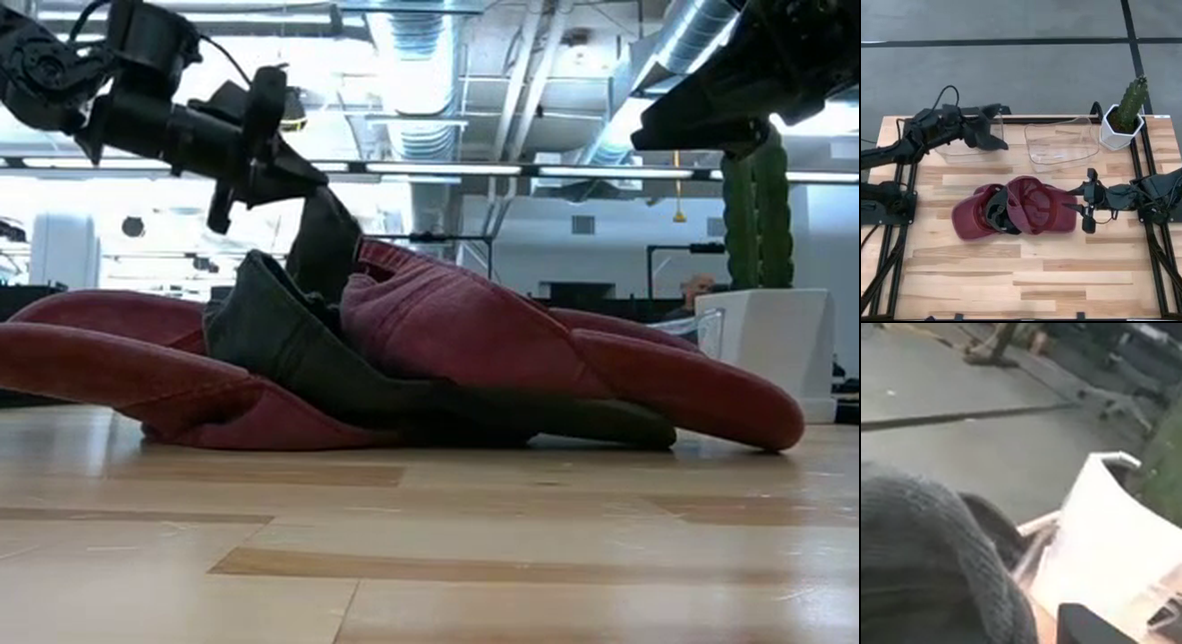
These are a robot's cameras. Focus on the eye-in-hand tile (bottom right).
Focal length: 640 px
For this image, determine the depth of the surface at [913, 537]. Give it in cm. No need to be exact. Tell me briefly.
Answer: The surface at [913, 537] has a depth from the camera of 10 centimetres.
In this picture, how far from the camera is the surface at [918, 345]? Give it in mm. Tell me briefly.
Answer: Measured from the camera, the surface at [918, 345] is 4286 millimetres away.
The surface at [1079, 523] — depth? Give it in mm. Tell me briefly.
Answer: The distance from the camera to the surface at [1079, 523] is 576 millimetres.
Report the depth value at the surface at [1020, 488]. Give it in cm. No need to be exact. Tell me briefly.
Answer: The range from the camera to the surface at [1020, 488] is 309 centimetres.
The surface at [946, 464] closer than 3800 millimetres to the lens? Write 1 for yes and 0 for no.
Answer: 1
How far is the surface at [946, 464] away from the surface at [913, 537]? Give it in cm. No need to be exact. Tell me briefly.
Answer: Between the surface at [946, 464] and the surface at [913, 537], the distance is 282 centimetres.
